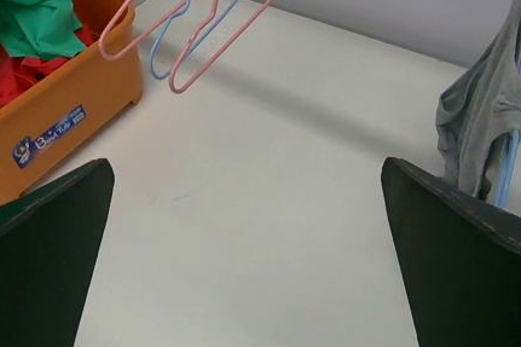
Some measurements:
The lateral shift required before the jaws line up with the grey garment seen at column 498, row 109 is 0.17 meters to the right.
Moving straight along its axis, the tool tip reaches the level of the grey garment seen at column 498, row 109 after 0.12 meters.
